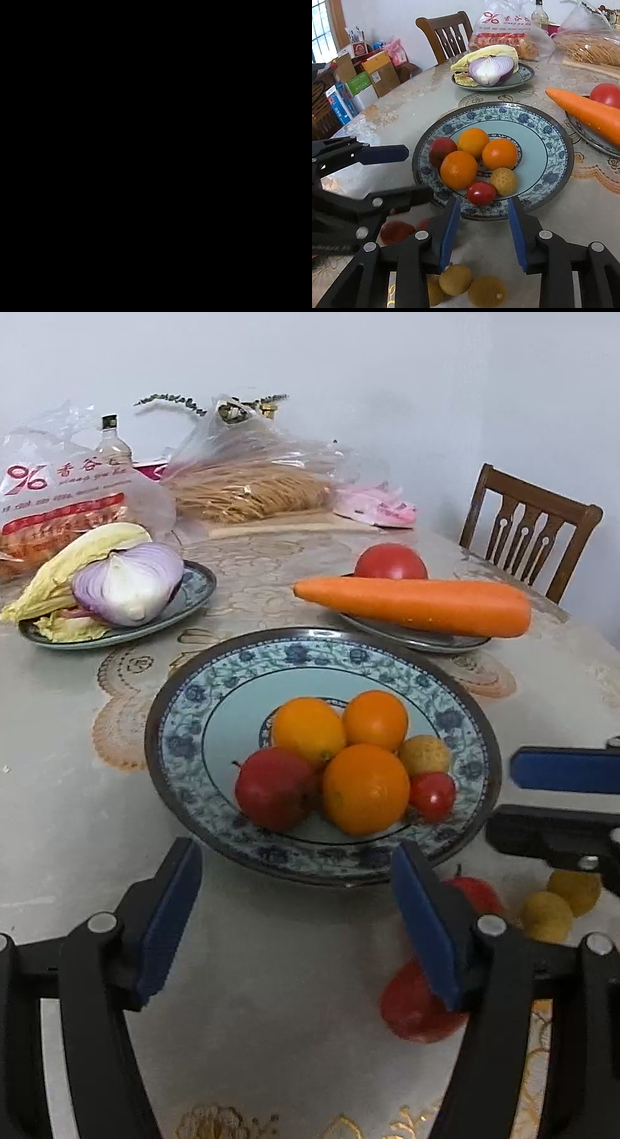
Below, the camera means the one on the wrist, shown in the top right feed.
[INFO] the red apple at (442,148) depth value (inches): 7
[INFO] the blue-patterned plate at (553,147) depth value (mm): 188
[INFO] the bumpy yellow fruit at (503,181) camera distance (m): 0.15
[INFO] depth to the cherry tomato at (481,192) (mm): 140
